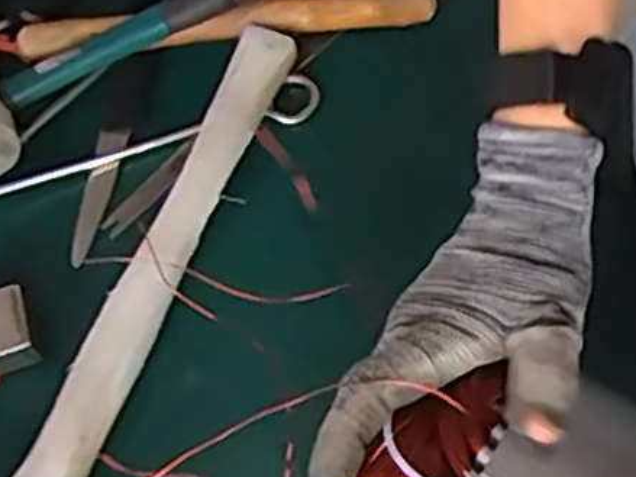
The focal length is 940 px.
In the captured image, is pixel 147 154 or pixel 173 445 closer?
pixel 173 445

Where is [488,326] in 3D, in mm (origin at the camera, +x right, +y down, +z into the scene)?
(65, 34, 354)

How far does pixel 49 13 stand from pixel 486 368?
0.388m

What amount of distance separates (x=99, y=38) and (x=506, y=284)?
312 millimetres

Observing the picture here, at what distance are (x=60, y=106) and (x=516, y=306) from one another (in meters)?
0.330

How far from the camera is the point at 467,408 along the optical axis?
351 millimetres

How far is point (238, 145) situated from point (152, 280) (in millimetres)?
94

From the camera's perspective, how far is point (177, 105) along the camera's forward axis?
0.588m

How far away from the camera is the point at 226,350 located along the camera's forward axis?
1.725 ft

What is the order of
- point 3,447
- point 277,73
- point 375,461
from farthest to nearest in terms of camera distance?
point 277,73 > point 3,447 > point 375,461

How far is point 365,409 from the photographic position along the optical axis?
13.50 inches

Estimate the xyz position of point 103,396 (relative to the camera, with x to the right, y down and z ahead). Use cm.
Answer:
(-10.8, 8.0, 48.8)

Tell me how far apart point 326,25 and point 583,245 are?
10.33 inches

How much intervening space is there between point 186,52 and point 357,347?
204 millimetres

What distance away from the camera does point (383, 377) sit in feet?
1.129

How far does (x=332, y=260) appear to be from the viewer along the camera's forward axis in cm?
54.0

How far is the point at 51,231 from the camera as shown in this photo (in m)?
0.550

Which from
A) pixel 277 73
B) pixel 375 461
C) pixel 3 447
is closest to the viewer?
pixel 375 461

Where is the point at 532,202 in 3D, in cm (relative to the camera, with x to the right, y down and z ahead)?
(8.7, -1.5, 37.6)

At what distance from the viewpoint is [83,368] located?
493 millimetres

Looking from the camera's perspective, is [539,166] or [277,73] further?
[277,73]

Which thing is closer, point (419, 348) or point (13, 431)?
point (419, 348)

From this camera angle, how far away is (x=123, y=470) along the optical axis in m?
0.480
